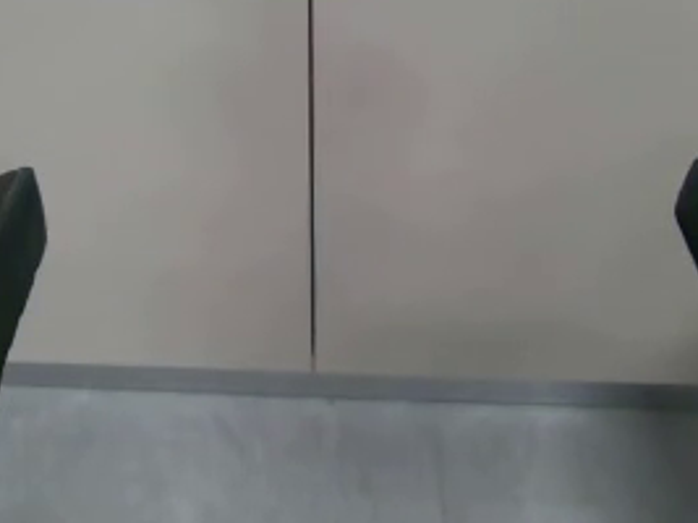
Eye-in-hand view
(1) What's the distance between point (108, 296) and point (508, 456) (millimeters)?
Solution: 395 millimeters
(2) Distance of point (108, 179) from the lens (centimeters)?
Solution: 57.8 centimeters
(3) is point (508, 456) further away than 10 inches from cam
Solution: Yes
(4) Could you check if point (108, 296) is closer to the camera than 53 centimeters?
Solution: No
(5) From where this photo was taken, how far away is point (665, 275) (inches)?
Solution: 24.9 inches
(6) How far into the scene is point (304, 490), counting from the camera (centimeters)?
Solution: 78.3 centimeters
